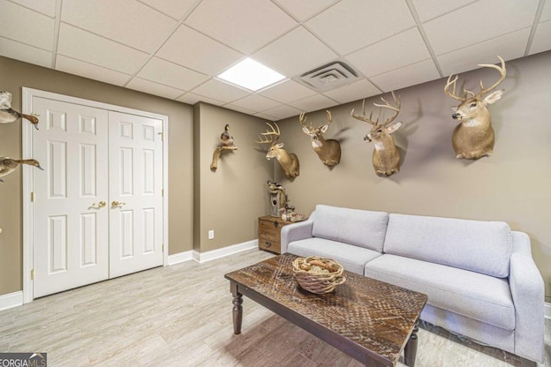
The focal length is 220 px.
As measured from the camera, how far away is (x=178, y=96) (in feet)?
10.3

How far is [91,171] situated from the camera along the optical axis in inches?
103

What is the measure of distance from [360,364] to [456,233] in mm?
1539

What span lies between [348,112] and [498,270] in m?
2.48

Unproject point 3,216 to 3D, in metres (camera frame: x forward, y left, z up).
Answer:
(2.13, 2.65, -0.32)

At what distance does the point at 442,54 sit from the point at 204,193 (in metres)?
3.29

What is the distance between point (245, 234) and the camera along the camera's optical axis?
4023 mm

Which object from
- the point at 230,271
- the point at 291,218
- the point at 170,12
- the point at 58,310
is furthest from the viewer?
the point at 291,218

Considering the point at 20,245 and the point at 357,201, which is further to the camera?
the point at 357,201

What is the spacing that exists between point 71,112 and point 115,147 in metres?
0.54

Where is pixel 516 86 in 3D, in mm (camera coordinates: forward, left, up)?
(2196, -2354, 956)

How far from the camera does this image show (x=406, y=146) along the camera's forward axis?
2.85 metres

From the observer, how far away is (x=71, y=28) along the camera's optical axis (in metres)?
1.71

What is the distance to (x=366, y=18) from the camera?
1.63 meters

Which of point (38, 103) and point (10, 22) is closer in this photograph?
point (10, 22)

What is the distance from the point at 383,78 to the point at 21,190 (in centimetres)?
404

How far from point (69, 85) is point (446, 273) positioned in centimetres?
428

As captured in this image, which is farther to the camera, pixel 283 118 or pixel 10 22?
pixel 283 118

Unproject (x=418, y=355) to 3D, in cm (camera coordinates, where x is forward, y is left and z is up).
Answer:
(163, -104, -126)

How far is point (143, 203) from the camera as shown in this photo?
3032mm

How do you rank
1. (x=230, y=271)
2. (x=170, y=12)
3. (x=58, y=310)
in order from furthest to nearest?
(x=230, y=271)
(x=58, y=310)
(x=170, y=12)

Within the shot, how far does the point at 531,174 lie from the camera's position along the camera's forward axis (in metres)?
2.13

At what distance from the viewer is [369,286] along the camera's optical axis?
1679 millimetres
